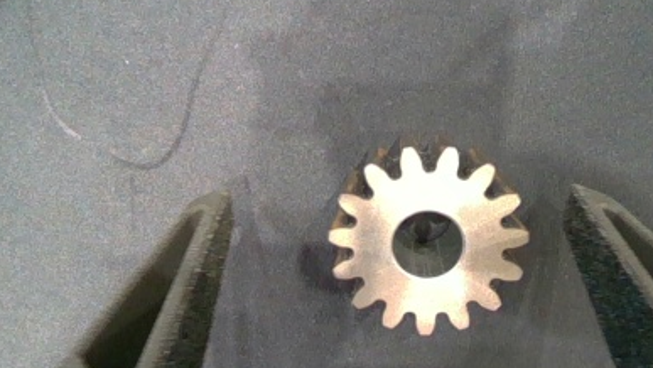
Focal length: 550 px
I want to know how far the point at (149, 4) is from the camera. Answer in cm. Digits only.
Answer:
13.5
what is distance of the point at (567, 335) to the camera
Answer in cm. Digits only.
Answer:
14.1
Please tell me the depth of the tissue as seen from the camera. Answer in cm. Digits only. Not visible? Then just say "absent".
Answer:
absent
